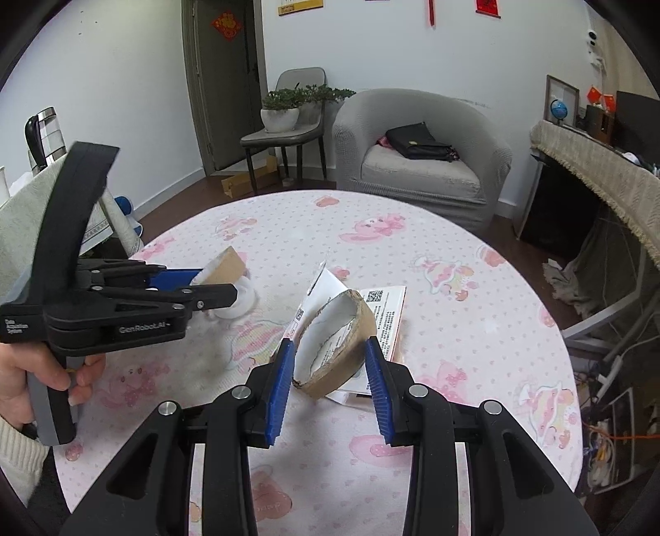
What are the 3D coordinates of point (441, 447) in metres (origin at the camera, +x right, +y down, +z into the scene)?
(0.028, 0.043, 0.048)

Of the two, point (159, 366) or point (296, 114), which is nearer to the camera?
point (159, 366)

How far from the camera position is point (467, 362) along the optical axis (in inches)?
5.74

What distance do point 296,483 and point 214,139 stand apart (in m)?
2.596

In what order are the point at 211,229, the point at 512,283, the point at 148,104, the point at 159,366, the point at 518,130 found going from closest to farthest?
the point at 159,366 < the point at 512,283 < the point at 211,229 < the point at 518,130 < the point at 148,104

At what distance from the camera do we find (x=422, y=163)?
0.908 m

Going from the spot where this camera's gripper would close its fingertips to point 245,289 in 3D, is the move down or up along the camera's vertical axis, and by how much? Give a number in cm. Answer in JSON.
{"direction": "up", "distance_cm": 2.6}

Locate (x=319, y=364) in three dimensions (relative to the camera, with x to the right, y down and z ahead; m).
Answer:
(-0.005, 0.043, 0.120)

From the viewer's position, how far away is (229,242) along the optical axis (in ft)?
0.863

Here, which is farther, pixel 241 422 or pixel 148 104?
pixel 148 104

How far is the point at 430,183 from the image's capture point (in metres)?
0.836

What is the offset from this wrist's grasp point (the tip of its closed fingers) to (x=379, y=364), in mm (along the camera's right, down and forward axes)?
(18, -4, -38)

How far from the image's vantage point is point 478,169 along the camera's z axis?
0.821 metres

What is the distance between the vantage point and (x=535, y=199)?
932 mm

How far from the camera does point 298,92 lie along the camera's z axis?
1082mm

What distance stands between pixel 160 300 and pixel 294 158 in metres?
1.743

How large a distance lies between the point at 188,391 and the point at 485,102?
162.5cm

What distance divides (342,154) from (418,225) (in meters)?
0.717

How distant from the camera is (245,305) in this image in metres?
0.194

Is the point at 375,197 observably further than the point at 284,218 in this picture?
Yes

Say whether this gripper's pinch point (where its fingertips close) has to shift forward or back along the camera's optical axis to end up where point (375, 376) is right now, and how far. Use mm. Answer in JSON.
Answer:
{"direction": "back", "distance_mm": 41}

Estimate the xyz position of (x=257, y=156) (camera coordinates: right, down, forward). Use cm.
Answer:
(-75.9, -129.1, 239.8)

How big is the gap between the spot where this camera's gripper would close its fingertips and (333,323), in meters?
0.014

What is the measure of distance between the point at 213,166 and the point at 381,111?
1.737m

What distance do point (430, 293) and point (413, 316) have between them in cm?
2.9

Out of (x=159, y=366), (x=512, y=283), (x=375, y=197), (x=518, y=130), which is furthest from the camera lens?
(x=518, y=130)

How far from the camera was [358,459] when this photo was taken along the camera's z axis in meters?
0.109
